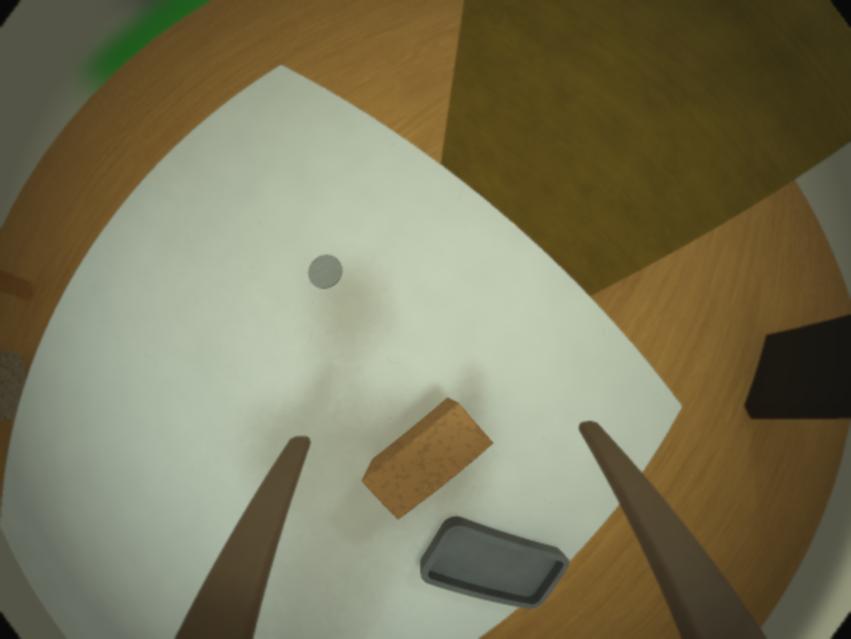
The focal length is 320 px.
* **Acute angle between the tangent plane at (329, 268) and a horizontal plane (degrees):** 0
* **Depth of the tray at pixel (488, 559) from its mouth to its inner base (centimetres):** 1
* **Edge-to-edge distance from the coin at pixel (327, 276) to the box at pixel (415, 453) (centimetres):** 11
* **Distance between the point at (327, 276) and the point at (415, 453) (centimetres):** 13
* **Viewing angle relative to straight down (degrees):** 11
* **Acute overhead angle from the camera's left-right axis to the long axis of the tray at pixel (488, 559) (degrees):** 27
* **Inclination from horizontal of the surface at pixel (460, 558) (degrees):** 0
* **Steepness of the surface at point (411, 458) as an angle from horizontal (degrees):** 0
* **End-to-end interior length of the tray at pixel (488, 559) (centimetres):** 9
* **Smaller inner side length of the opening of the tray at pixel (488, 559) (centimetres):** 4
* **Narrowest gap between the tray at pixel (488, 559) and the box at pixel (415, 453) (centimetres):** 4
